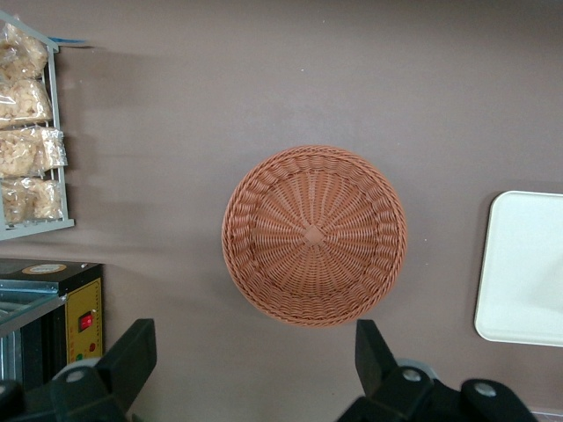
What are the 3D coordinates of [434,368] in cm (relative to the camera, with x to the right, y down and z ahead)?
(27.1, 27.7, 61.2)

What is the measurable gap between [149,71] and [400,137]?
44.0 cm

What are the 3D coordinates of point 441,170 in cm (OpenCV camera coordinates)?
(26.6, -7.7, 57.6)

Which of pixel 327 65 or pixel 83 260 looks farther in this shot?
pixel 83 260

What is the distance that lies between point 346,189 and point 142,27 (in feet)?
1.435

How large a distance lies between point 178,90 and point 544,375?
2.670 feet

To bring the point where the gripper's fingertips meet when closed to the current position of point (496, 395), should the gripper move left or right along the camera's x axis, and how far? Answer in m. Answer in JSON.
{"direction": "right", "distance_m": 0.070}

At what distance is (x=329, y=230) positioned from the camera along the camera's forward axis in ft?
1.900

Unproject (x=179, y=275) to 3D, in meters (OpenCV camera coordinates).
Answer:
(-0.188, 0.108, 0.612)

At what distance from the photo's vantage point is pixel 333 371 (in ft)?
2.033

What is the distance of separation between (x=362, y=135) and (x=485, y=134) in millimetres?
204

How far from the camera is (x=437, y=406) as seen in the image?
0.097 m

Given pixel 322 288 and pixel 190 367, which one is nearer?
pixel 322 288

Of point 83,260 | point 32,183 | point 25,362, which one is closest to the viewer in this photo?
point 25,362

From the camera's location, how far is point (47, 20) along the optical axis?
57.3cm

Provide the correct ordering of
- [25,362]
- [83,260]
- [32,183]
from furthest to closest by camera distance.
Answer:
[83,260] → [32,183] → [25,362]

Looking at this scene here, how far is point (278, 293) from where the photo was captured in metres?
0.582

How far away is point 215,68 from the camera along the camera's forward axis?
0.572m

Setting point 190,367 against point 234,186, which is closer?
point 234,186

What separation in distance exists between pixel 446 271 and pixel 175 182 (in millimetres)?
498

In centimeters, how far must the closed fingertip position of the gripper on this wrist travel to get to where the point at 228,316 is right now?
48.0

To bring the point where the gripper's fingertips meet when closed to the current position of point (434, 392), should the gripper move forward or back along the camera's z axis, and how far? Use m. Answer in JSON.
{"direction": "back", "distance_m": 0.064}

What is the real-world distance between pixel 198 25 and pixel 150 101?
15.0cm

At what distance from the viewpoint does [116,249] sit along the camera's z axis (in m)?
0.612

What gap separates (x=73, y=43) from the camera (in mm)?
575

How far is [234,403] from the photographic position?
633 mm

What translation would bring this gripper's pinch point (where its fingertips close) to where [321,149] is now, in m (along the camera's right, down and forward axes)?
(0.070, -0.155, 0.361)
